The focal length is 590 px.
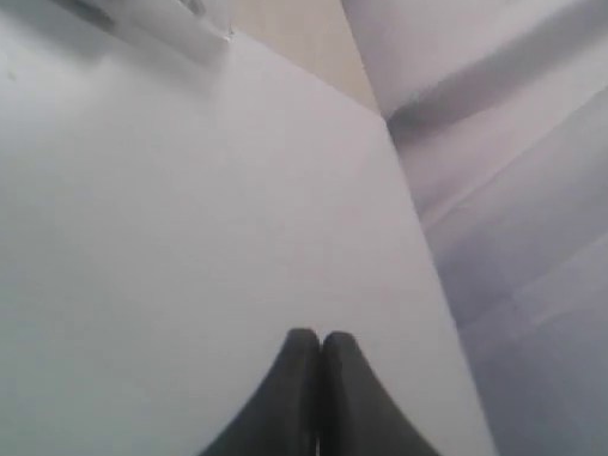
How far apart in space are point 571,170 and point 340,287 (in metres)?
0.386

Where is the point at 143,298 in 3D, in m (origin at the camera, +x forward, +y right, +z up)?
(0.427, -0.115, -0.050)

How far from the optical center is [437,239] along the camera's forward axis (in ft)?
3.005

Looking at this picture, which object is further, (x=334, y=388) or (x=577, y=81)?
(x=577, y=81)

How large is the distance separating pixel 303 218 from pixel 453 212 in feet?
1.199

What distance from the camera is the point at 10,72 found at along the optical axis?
467mm

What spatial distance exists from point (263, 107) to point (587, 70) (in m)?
0.451

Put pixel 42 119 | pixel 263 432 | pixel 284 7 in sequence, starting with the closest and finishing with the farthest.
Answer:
pixel 263 432 < pixel 42 119 < pixel 284 7

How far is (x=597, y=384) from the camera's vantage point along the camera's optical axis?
2.155 feet

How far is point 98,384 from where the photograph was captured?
370 mm

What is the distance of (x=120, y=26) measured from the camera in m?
0.609

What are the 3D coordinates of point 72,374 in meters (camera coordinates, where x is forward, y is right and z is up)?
(0.362, -0.139, -0.088)

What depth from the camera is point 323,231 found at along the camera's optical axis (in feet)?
2.104

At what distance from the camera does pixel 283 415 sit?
8.4 centimetres

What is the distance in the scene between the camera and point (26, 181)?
1.372 ft

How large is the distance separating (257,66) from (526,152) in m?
0.399

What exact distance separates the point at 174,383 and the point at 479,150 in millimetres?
660

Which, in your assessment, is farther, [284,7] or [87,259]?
[284,7]

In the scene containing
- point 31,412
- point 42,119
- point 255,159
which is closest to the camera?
point 31,412

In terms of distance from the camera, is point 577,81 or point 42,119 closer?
point 42,119

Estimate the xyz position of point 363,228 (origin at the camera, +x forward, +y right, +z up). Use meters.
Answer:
(0.707, 0.071, 0.000)

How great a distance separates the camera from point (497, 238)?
2.721 ft

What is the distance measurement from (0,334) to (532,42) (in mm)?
831
